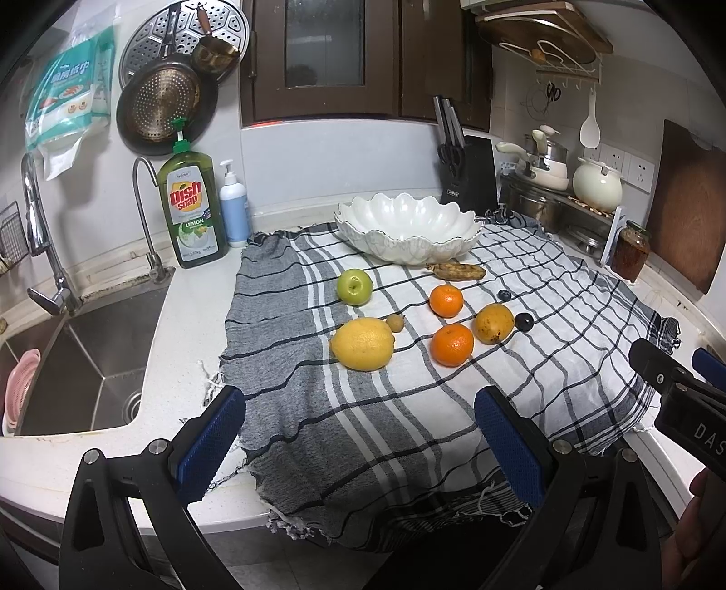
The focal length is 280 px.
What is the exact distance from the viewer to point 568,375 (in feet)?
0.876

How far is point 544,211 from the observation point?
24.73 inches

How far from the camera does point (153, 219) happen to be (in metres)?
0.482

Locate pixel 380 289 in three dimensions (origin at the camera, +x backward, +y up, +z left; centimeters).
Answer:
(-41.2, 2.8, -3.1)

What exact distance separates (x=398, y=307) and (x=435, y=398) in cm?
15.1

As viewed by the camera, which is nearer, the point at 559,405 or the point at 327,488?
the point at 327,488

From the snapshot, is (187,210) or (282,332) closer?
(282,332)

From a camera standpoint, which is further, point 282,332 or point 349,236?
point 349,236

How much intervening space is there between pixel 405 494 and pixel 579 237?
73.4 centimetres

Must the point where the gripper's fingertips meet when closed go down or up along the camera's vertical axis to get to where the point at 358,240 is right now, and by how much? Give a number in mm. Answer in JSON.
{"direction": "up", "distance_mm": 147}

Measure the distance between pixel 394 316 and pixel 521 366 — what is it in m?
0.168

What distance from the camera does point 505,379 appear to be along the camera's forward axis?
27.2 cm

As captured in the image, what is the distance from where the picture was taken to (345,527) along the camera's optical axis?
0.568ft

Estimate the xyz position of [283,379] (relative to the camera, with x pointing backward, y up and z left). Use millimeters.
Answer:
(-276, -74, 79)

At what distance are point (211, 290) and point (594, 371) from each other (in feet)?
1.928

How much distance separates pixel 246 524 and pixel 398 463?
0.460 ft

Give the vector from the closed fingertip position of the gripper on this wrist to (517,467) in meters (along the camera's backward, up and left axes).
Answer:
(0.065, -0.014, -0.048)

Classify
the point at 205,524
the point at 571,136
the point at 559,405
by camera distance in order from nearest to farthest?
the point at 205,524, the point at 559,405, the point at 571,136

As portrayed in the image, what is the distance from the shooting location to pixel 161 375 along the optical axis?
0.891 ft

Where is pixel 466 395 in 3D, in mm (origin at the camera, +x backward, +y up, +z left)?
(-260, -88, -108)

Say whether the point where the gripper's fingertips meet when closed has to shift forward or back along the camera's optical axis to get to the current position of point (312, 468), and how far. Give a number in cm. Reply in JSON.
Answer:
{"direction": "forward", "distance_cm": 6.7}

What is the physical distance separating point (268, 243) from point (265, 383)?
0.327 meters

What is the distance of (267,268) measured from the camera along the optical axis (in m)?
0.465

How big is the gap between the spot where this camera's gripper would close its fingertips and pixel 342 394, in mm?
145

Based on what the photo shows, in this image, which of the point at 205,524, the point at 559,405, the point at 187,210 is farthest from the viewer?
the point at 187,210

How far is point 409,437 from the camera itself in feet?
0.739

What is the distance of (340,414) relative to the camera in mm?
246
